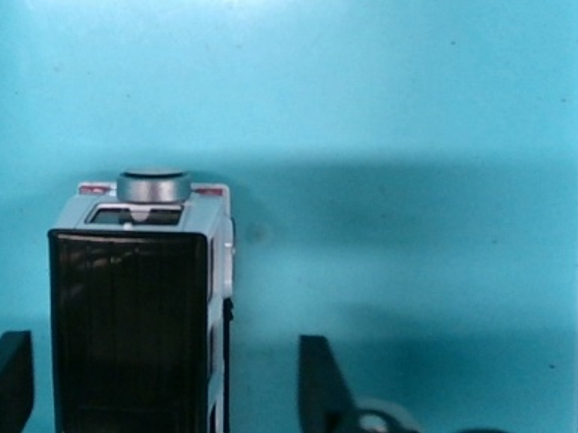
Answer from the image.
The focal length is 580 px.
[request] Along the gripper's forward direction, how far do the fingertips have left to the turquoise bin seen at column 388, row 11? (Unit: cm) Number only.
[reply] 3.7
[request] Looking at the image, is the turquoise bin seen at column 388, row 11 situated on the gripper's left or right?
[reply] right
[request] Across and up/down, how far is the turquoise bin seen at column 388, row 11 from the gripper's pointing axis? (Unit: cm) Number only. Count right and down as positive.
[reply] (7.1, -10.1)
